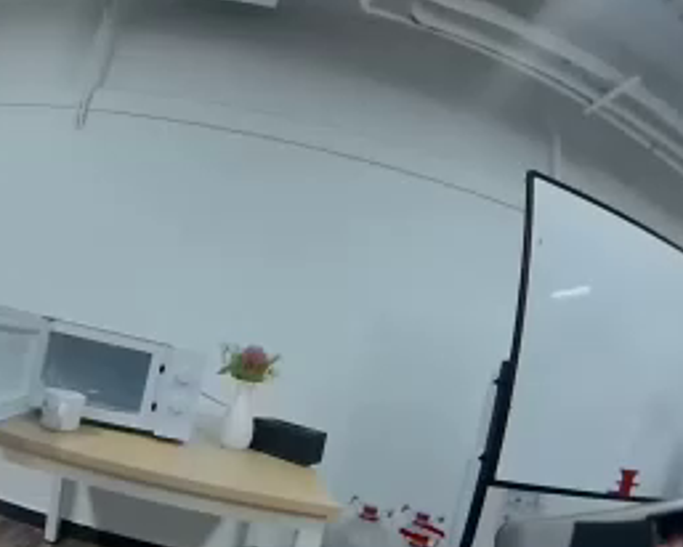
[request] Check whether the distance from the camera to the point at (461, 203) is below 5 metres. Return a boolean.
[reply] true
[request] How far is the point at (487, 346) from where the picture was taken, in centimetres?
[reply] Looks like 208.9 centimetres.
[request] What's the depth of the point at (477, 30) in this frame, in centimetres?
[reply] Depth: 203.7 centimetres.
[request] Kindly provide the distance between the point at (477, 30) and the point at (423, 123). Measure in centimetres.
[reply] Roughly 57.6 centimetres.
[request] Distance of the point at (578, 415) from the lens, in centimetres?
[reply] Its depth is about 110.9 centimetres.
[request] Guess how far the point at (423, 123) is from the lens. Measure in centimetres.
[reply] Close to 234.8 centimetres.
